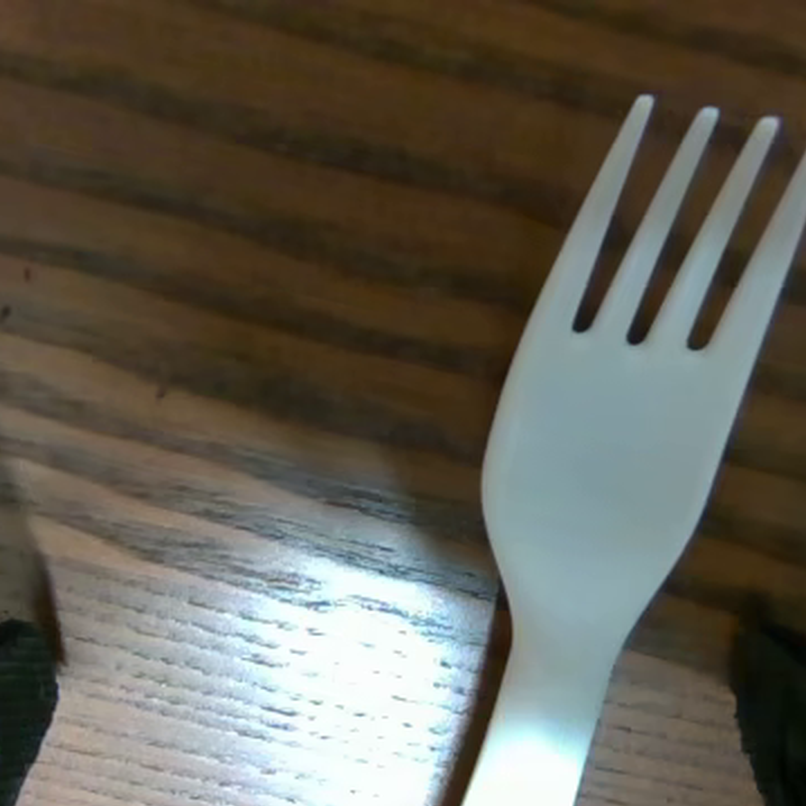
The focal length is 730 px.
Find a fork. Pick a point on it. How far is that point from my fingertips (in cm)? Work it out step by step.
Where the fingertips would meet: at (376, 664), depth ≈ 9.5 cm
Fork: at (616, 414), depth ≈ 8.2 cm
Forward = object depth − fingertip depth = 8.2 − 9.5 = -1.3 cm
Right of the fingertips ≈ 2.7 cm
Down from the fingertips ≈ -3.3 cm
Straight-line distance = √(forward² + right² + down²) = √((-1.3)² + 2.7² + (-3.3)²) = 4.5 cm
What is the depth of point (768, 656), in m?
0.086
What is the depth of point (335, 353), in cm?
8.4
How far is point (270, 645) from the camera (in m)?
0.098
